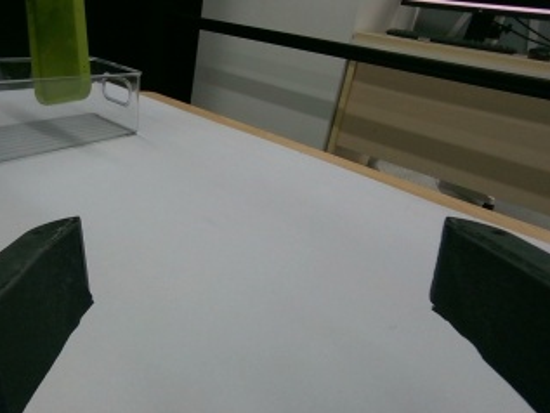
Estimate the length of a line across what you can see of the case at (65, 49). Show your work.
True size ≈ 6.3 cm
Opposite edges: (29, 53), (86, 48)
Apparent size = √((86 - 29)² + (53 - 48)²) = 57 px
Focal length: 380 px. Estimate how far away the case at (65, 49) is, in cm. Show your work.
Distance = focal length · true size / apparent size = 380 · 6.3 / 57 = 42.0 cm
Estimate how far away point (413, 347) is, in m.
0.213
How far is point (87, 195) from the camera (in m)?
0.317
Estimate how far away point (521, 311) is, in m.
0.071
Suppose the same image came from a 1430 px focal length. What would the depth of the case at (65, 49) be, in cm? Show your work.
Distance = focal length · true size / apparent size = 1430 · 6.3 / 57 = 158.1 cm
